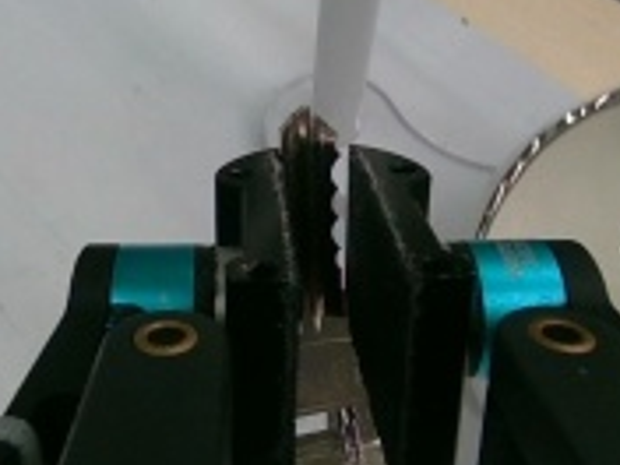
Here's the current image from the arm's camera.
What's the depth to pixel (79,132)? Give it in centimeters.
32.4 cm

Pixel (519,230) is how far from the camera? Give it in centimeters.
24.1 cm

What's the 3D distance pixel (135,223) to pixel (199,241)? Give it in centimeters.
2.8 cm

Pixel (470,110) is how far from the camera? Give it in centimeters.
33.5 cm

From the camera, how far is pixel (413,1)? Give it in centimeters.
36.4 cm

